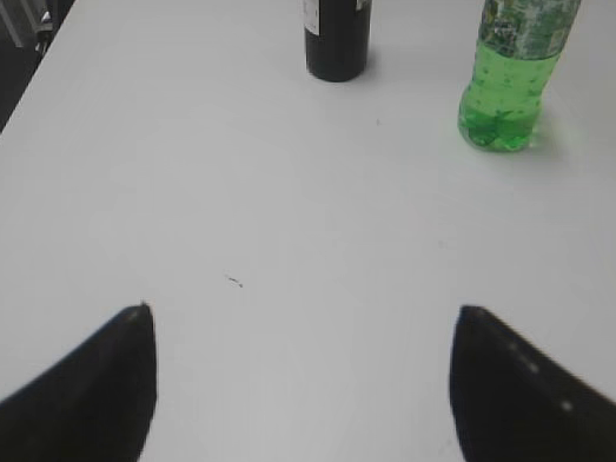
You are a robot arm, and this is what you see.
the depth at pixel column 375, row 150? -> 46.3cm
the depth at pixel column 517, row 167? -> 45.4cm
the depth at pixel column 404, row 136? -> 47.5cm
the depth at pixel column 97, row 120? -> 47.5cm
the depth at pixel column 571, row 345? -> 35.9cm
the depth at pixel column 278, row 206? -> 42.2cm
